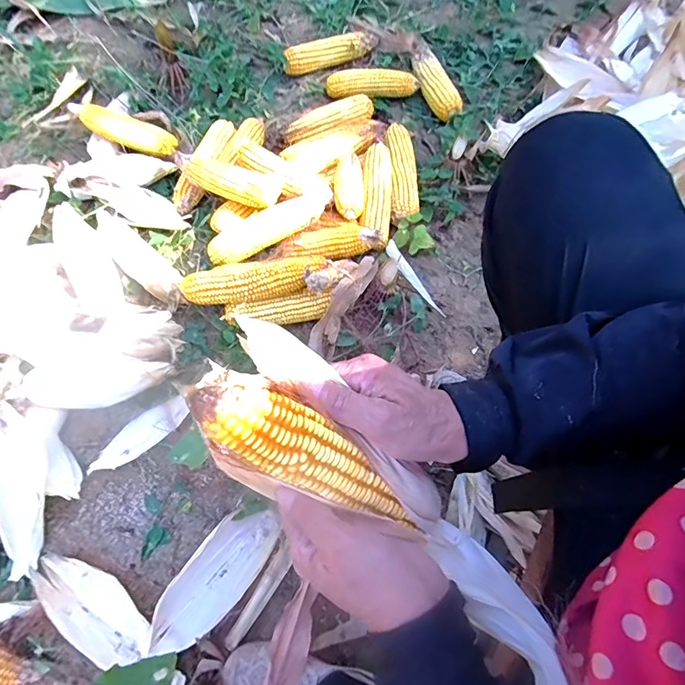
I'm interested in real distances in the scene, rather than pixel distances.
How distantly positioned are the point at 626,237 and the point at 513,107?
0.683 metres

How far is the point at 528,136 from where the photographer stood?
396 millimetres

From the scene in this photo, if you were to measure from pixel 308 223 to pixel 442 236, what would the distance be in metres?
0.237

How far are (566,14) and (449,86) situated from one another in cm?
39.6

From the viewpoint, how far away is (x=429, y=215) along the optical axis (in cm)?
79.5

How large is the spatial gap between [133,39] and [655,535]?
1.223 meters

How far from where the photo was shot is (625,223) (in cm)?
35.1

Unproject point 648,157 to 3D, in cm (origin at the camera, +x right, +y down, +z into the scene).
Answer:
(25.1, -15.2, 36.6)

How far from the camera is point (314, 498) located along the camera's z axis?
0.286m

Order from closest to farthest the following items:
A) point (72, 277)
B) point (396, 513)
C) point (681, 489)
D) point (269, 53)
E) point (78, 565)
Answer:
1. point (681, 489)
2. point (396, 513)
3. point (78, 565)
4. point (72, 277)
5. point (269, 53)

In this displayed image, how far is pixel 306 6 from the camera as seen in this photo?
1033 millimetres

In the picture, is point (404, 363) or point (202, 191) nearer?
point (404, 363)

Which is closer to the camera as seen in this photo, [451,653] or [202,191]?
[451,653]

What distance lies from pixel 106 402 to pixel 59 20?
0.960m

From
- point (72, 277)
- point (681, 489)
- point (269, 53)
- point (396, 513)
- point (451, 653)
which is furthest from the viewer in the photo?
point (269, 53)

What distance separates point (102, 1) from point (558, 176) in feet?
4.034

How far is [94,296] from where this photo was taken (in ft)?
2.359

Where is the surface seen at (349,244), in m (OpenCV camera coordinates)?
(0.011, -0.156, 0.710)

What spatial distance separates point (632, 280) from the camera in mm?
346

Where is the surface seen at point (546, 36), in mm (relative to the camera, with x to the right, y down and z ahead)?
(443, -665, 972)

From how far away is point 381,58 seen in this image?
0.961 metres

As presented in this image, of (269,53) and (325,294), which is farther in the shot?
(269,53)

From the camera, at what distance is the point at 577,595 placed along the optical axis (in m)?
0.299
